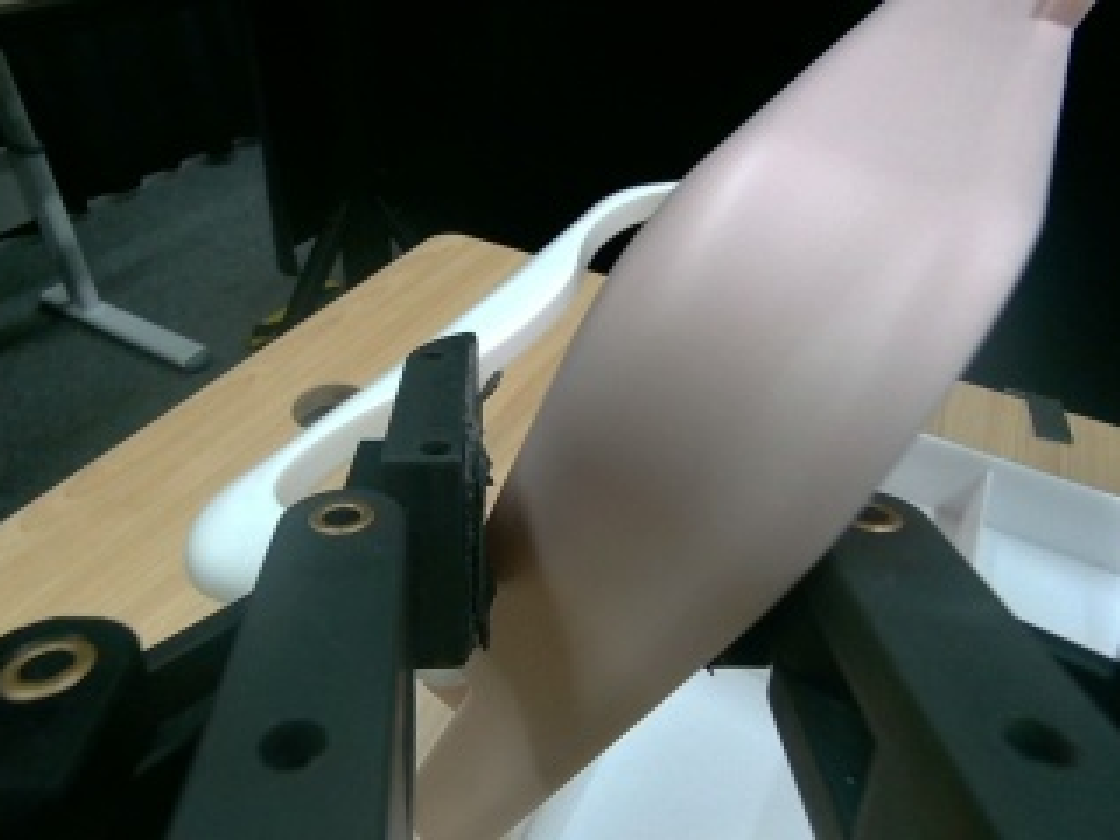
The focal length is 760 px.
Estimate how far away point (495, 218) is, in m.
1.238
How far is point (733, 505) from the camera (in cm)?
6.8
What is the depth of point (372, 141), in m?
1.370
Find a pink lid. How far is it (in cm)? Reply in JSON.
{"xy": [796, 351], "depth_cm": 6.3}
